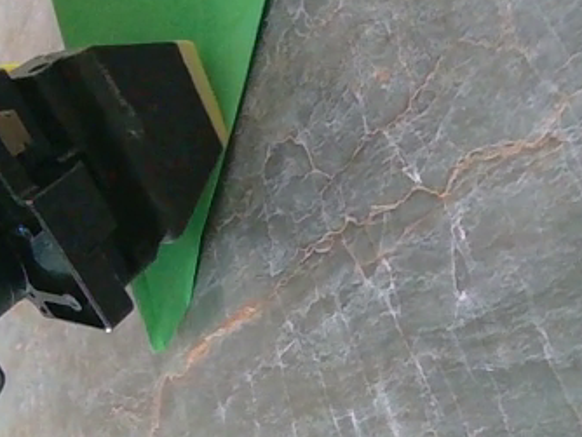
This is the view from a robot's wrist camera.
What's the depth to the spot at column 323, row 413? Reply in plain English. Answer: Maybe 7.2 inches.
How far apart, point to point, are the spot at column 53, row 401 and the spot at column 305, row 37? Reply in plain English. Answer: Approximately 10.6 inches.
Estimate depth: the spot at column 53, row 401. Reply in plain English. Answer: It's about 14.7 inches away.
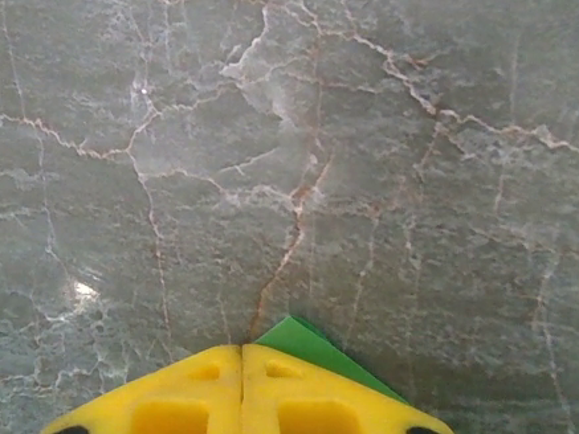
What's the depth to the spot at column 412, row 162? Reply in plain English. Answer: Maybe 3.2 inches.
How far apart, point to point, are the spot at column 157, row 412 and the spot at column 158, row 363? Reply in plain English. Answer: Approximately 1.0 inches.
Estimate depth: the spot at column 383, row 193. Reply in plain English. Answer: It's about 3.3 inches away.
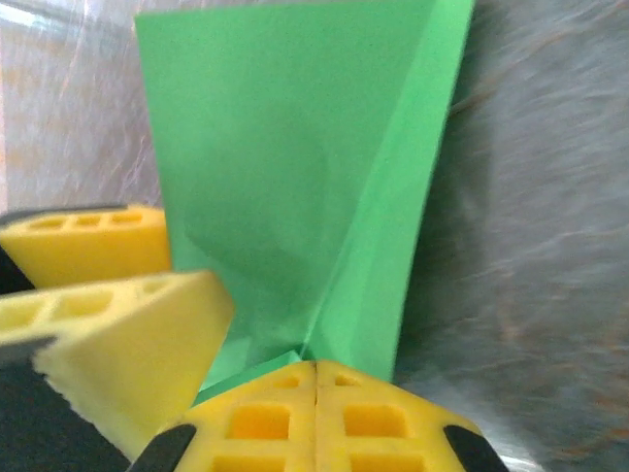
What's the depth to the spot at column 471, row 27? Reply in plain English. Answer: Maybe 3.6 inches.
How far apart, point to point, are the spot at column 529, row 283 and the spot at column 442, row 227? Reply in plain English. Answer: Approximately 0.9 inches.
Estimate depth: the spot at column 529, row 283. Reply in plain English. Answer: It's about 3.4 inches away.
